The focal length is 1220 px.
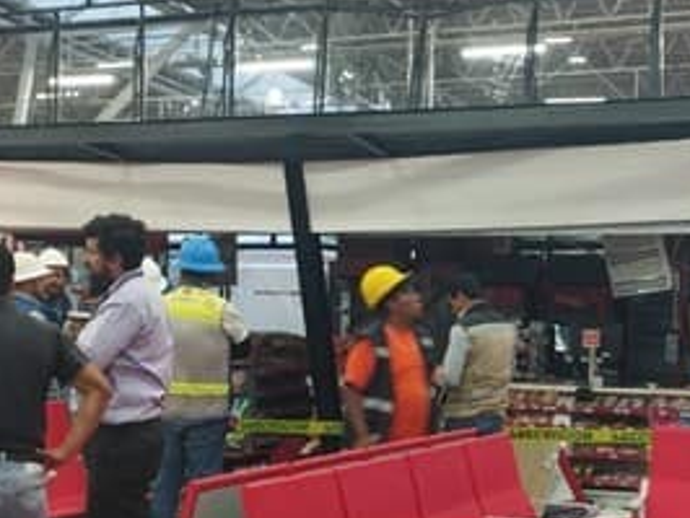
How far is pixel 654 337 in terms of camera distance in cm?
1094

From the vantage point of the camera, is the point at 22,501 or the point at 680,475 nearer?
the point at 22,501

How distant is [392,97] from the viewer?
25.5m

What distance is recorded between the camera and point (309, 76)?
26188 millimetres

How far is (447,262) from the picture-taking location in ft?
37.7

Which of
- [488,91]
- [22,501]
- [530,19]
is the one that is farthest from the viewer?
[488,91]

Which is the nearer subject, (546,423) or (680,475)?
(680,475)

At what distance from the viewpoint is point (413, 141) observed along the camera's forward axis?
861 centimetres

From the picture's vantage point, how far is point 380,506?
510 cm

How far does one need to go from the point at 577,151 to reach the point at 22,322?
4.57 meters

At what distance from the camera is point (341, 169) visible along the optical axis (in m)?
8.91

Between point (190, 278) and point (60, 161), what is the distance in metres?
3.85

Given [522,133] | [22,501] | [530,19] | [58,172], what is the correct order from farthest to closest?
1. [530,19]
2. [58,172]
3. [522,133]
4. [22,501]

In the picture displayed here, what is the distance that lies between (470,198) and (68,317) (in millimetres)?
2960

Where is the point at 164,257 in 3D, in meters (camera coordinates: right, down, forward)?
(-1.79, 0.00, 12.44)

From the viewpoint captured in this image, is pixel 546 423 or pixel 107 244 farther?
pixel 546 423

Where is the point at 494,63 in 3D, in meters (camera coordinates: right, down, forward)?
(3.02, -3.92, 24.86)

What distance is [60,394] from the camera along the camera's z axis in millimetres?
8538

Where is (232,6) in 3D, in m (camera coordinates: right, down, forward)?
(-2.03, -4.58, 22.99)

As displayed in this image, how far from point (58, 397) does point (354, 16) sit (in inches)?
641

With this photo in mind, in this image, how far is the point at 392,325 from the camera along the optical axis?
6727 millimetres

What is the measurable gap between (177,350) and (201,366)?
0.15m

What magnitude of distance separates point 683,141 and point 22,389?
189 inches
